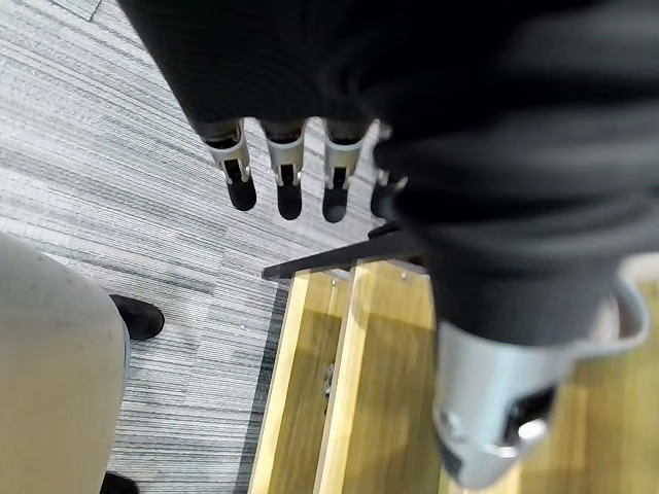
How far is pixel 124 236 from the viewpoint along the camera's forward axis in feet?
1.81

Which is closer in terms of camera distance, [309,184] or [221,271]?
[221,271]

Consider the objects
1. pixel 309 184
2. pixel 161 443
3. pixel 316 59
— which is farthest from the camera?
pixel 309 184

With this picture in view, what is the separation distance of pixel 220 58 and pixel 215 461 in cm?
70.2

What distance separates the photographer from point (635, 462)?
0.31 m

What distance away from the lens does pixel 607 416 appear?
1.101 feet

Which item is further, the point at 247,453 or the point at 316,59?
the point at 247,453

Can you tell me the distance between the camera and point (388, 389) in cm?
45.7

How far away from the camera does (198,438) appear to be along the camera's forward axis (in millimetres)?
587

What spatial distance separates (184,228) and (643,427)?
69.6cm

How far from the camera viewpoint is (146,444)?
544mm

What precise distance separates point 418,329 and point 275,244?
1.194ft

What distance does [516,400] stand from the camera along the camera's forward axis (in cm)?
6.0

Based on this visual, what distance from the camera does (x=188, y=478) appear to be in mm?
573

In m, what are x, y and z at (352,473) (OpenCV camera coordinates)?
(0.019, 0.267, 0.416)

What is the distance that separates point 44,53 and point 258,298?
54.1 centimetres

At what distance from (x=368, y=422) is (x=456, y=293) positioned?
431mm

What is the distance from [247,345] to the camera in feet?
2.14

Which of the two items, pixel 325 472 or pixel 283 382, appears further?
pixel 283 382

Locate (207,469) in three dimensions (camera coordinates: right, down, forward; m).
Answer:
(-0.239, 0.372, 0.590)

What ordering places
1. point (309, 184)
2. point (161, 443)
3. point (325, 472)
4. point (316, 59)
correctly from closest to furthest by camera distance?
point (316, 59) → point (325, 472) → point (161, 443) → point (309, 184)

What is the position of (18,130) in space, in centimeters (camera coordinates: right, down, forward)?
(-49.1, -21.0, 48.3)
